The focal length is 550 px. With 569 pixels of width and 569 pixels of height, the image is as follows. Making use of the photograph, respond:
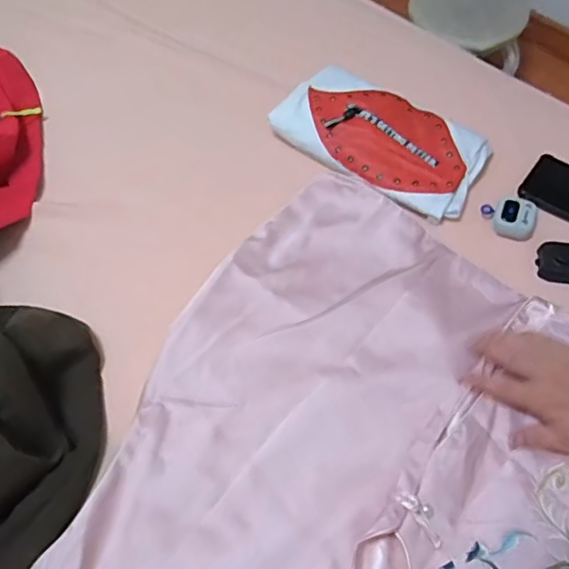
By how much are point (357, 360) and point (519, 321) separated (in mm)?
192

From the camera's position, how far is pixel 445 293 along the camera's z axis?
2.134 ft

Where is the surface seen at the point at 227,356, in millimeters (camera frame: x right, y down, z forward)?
(-64, 82, 627)

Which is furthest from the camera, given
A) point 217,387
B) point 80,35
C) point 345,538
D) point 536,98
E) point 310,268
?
point 80,35

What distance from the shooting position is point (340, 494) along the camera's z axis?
0.553 m

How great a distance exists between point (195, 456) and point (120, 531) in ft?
0.323

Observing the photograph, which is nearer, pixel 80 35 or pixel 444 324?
pixel 444 324

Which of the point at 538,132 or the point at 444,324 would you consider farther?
the point at 538,132

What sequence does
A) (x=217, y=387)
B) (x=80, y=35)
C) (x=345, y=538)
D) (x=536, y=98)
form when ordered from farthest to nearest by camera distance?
(x=80, y=35) > (x=536, y=98) > (x=217, y=387) > (x=345, y=538)

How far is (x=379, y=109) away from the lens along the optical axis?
0.763 metres

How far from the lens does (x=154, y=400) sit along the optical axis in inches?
23.98

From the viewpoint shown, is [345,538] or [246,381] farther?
[246,381]

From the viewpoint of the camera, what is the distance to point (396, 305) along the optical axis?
0.634 m

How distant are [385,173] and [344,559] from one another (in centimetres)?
46.1

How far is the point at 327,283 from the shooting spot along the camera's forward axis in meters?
0.676

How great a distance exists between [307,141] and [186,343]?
320 mm

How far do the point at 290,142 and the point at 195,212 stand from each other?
0.527ft

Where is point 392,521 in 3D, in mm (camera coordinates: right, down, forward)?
(101, 220, 509)

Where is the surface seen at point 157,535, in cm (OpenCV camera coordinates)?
(-12.4, 24.8, 54.8)

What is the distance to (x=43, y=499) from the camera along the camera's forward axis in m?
0.568

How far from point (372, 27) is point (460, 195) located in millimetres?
379

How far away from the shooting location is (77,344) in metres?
0.625

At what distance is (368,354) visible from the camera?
0.611 metres
